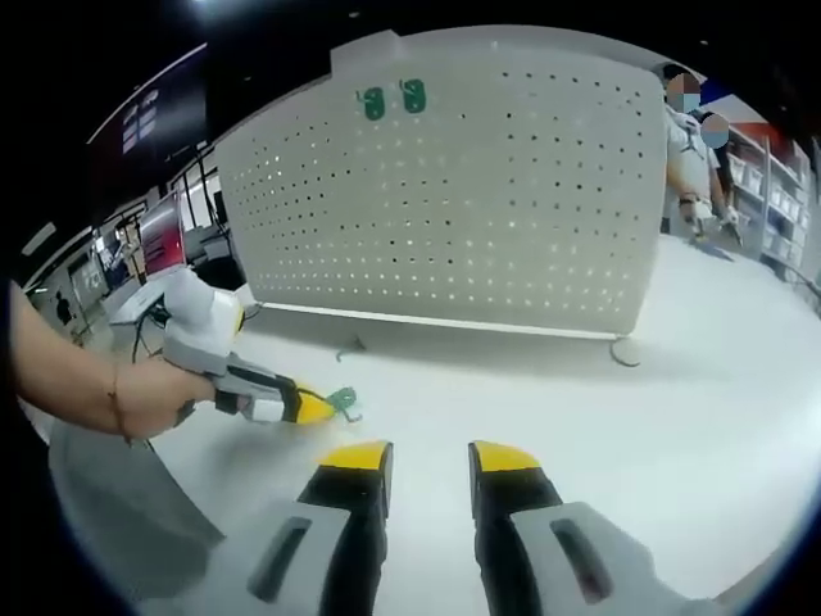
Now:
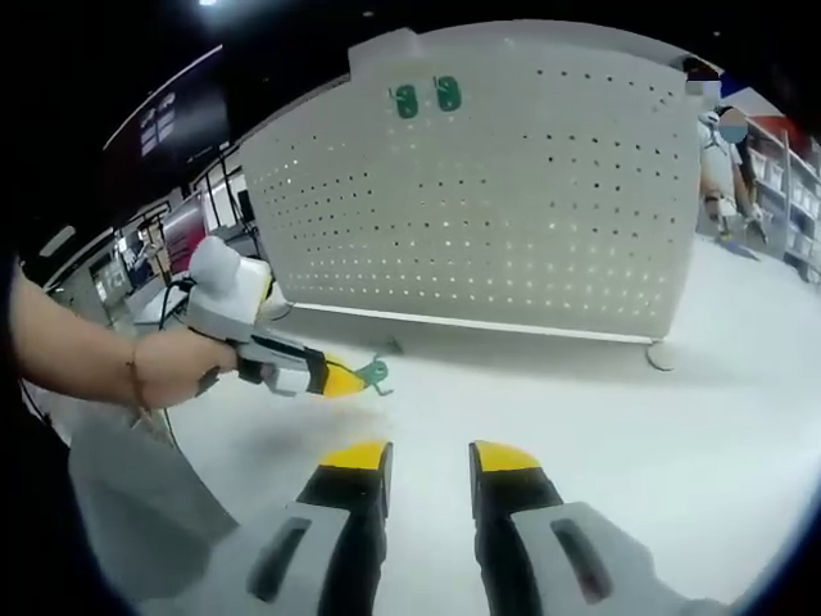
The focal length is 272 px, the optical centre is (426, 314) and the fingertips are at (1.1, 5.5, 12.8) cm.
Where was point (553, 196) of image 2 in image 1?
[516, 196]
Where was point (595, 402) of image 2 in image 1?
[558, 397]
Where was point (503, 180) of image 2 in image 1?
[467, 180]
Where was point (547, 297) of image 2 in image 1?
[508, 295]
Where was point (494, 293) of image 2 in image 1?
[456, 291]
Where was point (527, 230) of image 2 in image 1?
[490, 229]
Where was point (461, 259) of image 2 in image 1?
[423, 258]
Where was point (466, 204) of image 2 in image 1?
[429, 204]
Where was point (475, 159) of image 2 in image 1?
[439, 160]
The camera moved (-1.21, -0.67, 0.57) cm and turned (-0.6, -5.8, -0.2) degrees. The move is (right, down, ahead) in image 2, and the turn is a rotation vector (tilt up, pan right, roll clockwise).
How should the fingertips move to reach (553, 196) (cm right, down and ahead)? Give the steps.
In image 1: (516, 196)
Lens distortion: too large to triangulate
Depth by eye ≈ 25.5 cm
Right of the camera ≈ 14.0 cm
Down from the camera ≈ -12.9 cm
Offset = (right, down, depth) − fingertips = (14.0, -12.9, 25.5) − (1.1, 5.5, 12.8) = (12.9, -18.4, 12.7) cm
Between the fingers? no
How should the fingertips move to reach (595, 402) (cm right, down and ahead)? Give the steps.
In image 1: (558, 397)
Lens distortion: too large to triangulate
Depth by eye ≈ 24.1 cm
Right of the camera ≈ 18.3 cm
Down from the camera ≈ 9.5 cm
Offset = (right, down, depth) − fingertips = (18.3, 9.5, 24.1) − (1.1, 5.5, 12.8) = (17.2, 4.0, 11.3) cm
Between the fingers? no
